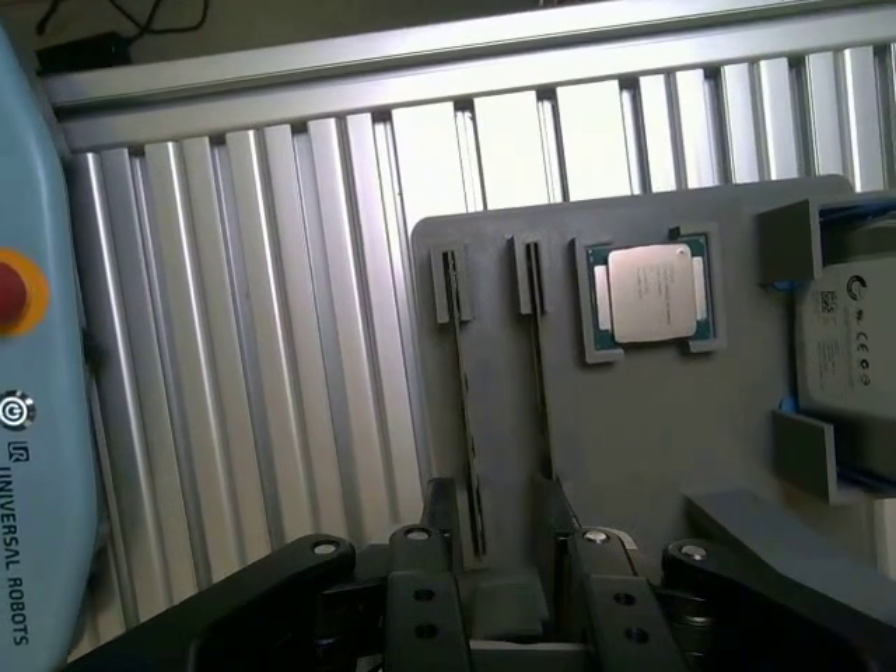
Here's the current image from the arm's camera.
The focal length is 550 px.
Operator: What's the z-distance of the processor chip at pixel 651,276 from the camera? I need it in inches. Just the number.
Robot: 9.6
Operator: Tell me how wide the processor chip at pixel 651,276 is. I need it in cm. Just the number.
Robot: 3.8
